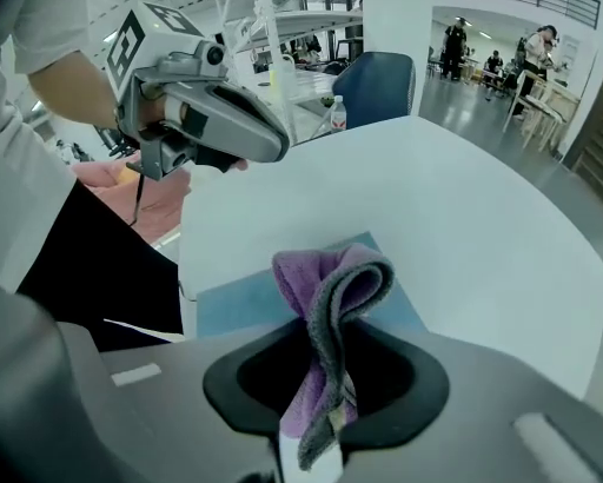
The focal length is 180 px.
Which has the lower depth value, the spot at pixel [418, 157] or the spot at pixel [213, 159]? spot at pixel [213, 159]
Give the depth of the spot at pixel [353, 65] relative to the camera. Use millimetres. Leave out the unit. 583
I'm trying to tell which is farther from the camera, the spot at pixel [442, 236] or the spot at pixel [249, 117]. spot at pixel [442, 236]
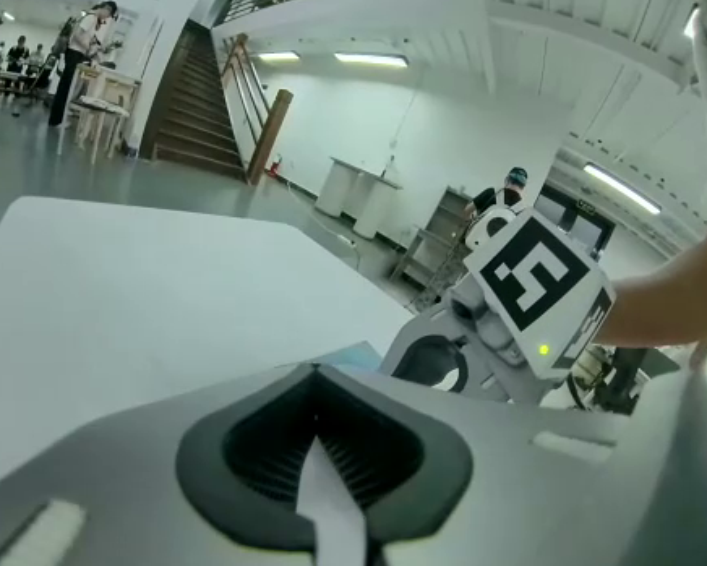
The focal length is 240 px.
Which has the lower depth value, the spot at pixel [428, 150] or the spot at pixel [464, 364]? spot at pixel [464, 364]
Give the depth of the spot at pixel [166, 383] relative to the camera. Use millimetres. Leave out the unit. 157
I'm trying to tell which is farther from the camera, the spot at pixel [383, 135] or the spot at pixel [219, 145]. spot at pixel [383, 135]
